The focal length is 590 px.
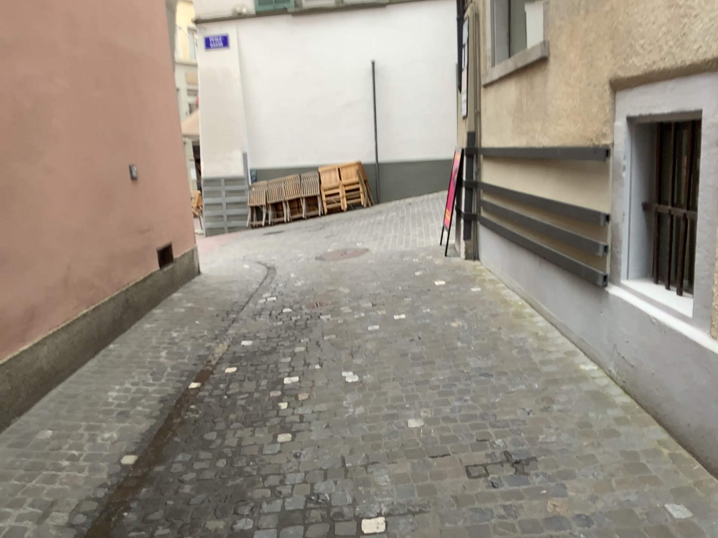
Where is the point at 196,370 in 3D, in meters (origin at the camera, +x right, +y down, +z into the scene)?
(-1.16, 0.75, 4.40)

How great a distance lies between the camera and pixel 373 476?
2770 mm

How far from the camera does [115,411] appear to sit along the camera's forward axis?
3.77 meters

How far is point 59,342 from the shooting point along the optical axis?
13.1 feet

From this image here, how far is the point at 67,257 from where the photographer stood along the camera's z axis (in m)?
4.16

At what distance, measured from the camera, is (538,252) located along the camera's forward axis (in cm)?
451

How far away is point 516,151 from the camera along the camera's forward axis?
492cm

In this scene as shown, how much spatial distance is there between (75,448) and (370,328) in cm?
232

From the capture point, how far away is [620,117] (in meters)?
3.08

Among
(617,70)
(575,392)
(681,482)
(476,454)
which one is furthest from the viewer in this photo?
(575,392)

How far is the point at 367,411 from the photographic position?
11.3 ft

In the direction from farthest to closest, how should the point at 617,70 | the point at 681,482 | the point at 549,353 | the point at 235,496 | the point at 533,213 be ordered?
the point at 533,213 > the point at 549,353 > the point at 617,70 > the point at 235,496 > the point at 681,482

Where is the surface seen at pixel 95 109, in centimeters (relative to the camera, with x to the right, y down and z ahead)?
(-205, -127, 473)

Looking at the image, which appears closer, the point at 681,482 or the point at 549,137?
the point at 681,482

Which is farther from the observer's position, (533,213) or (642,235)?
(533,213)

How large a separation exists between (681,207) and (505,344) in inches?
61.5

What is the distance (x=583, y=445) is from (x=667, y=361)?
1.82 feet

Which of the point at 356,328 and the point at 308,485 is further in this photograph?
the point at 356,328

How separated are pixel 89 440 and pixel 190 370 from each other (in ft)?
3.64

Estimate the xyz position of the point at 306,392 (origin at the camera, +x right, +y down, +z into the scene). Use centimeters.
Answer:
(-30, 79, 379)

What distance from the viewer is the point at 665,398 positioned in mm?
2777

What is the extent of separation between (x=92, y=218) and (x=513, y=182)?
3.39 m

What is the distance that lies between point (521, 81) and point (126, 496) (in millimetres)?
4059
